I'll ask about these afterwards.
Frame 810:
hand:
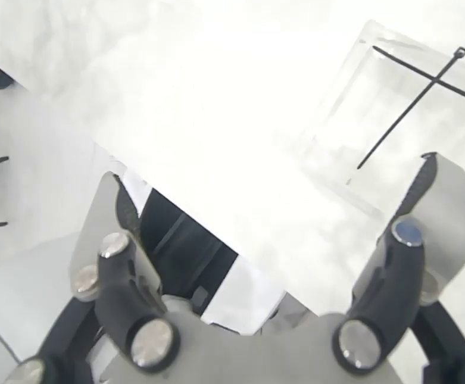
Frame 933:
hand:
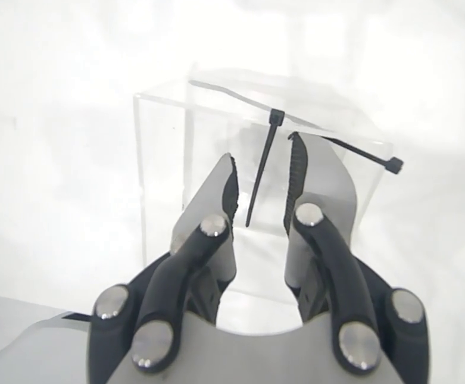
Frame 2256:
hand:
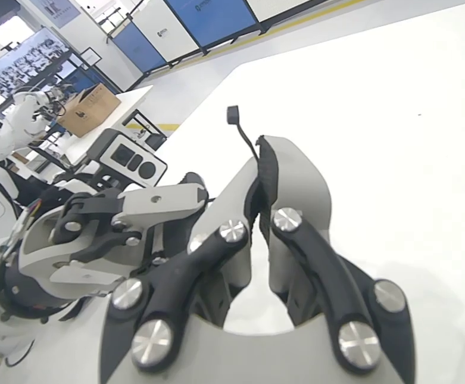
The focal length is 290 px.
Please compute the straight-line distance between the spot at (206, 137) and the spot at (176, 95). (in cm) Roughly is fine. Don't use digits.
Two hundred seventy centimetres

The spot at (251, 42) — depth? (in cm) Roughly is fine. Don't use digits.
Two hundred fifty-nine centimetres

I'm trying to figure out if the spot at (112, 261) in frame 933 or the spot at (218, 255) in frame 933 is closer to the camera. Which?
The spot at (218, 255) in frame 933

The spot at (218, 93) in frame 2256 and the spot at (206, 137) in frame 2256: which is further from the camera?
The spot at (218, 93) in frame 2256

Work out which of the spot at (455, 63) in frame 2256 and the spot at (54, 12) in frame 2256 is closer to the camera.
The spot at (455, 63) in frame 2256

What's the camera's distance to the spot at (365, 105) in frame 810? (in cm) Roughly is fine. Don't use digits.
Eighteen centimetres

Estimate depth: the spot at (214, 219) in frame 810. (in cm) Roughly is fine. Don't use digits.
Twenty-eight centimetres

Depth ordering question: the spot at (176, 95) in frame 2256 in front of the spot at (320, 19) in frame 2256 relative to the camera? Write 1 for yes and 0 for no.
0

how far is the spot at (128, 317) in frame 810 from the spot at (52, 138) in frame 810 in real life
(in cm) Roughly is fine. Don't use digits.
One hundred ninety-three centimetres

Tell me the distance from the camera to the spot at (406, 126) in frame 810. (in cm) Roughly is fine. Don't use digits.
Seventeen centimetres

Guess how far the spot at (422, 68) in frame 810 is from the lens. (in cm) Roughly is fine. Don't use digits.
Fifteen centimetres

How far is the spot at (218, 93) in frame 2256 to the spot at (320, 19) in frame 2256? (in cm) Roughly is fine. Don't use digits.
One hundred ninety-two centimetres

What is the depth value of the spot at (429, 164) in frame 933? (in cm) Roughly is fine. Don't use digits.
Twelve centimetres

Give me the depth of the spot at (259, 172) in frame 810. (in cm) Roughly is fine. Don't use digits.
Twenty-four centimetres

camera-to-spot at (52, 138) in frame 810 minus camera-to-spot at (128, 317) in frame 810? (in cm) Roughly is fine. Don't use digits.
One hundred sixty-one centimetres

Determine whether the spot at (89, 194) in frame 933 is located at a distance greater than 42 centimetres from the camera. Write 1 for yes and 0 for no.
0

